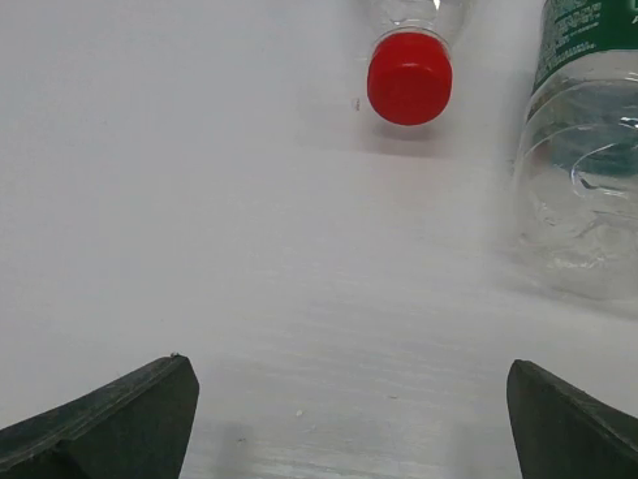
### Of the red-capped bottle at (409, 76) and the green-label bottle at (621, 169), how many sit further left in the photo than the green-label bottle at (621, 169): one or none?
one

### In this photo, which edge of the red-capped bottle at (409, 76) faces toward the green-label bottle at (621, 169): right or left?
right

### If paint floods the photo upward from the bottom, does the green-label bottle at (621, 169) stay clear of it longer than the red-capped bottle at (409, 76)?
no

